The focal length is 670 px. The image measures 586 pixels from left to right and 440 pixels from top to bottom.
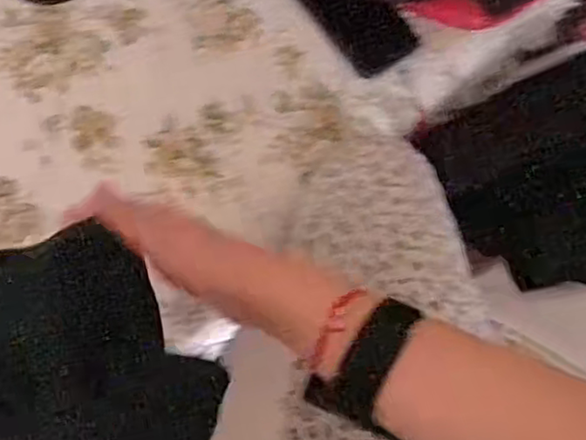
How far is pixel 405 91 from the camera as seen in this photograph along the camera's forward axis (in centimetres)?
70.6

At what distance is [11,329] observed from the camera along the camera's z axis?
33.5 cm

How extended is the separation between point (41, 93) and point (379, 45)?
0.344 m

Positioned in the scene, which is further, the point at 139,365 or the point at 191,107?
the point at 191,107

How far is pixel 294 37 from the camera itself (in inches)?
26.83

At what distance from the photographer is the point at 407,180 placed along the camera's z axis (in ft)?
1.866

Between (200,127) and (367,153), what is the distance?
17.2cm

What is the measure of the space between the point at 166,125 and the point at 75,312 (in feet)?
1.044

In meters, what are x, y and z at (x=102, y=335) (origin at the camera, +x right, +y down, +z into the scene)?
(-0.106, 0.064, 0.363)

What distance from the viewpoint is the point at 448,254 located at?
539 millimetres

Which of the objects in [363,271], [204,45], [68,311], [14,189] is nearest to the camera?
[68,311]

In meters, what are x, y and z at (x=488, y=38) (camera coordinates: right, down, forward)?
(0.198, -0.189, 0.727)

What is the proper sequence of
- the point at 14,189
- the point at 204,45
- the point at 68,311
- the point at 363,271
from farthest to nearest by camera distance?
the point at 204,45
the point at 14,189
the point at 363,271
the point at 68,311

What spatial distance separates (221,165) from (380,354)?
0.964 feet

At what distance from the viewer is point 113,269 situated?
370mm

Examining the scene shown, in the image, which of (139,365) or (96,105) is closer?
(139,365)

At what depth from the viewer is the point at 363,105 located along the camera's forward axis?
0.692m

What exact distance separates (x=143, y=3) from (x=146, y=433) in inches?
17.68

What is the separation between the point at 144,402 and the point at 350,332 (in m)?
0.119

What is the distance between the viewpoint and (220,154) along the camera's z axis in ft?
2.099

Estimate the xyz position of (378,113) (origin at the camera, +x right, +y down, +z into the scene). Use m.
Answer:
(0.083, -0.109, 0.695)

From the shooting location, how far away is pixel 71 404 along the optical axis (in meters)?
0.348
